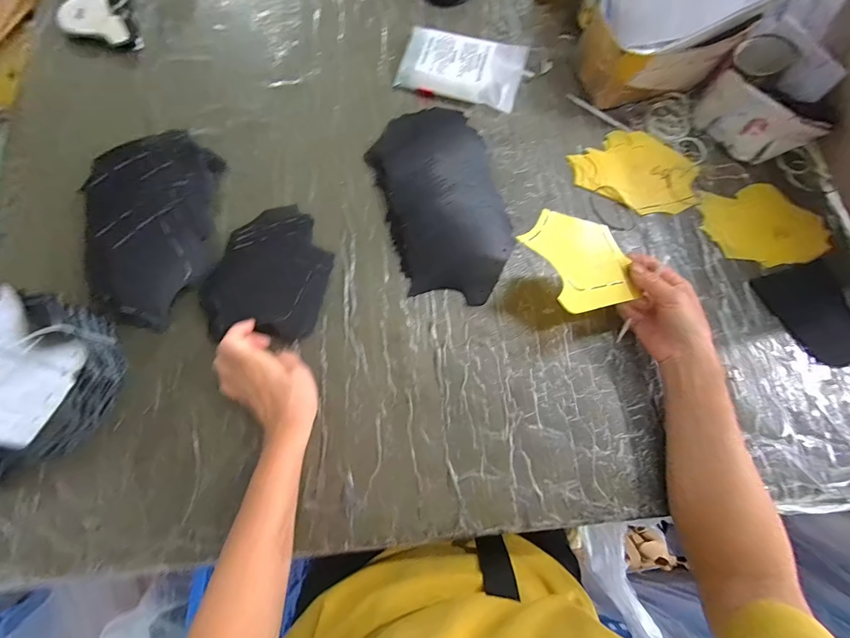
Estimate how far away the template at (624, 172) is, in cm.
50.7
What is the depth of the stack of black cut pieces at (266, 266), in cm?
45.0
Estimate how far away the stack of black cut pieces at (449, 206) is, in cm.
49.0
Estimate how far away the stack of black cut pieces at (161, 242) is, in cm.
45.0
